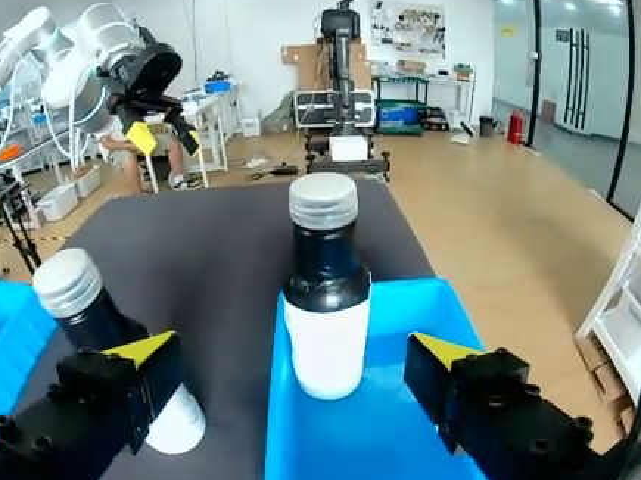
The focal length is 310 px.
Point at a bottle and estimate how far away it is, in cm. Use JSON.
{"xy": [326, 290], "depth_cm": 19.3}
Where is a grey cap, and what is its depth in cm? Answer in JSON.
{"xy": [321, 200], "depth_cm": 17.0}
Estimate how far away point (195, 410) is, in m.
0.224
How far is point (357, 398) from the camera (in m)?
0.256
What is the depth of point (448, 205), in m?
2.096
